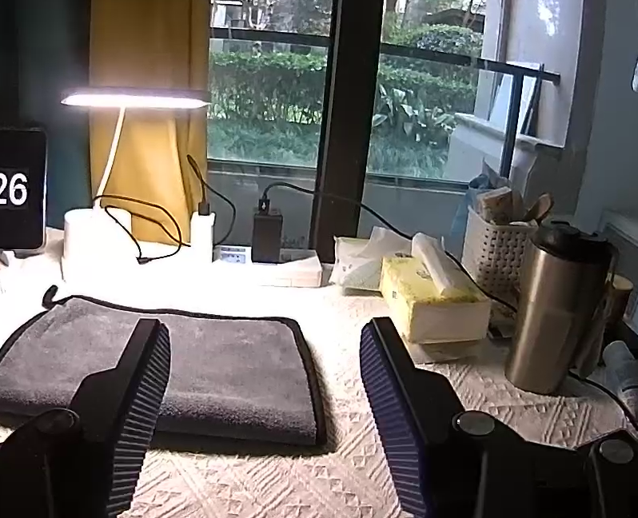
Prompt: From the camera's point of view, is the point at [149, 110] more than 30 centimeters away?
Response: yes

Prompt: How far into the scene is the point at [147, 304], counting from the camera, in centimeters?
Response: around 56.2 centimeters

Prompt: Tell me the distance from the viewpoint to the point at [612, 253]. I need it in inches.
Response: around 16.2 inches

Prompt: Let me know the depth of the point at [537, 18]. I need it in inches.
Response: around 89.9 inches

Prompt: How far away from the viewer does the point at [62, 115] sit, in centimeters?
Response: around 61.5 centimeters

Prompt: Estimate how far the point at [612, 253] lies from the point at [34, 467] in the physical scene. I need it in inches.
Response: around 18.8 inches

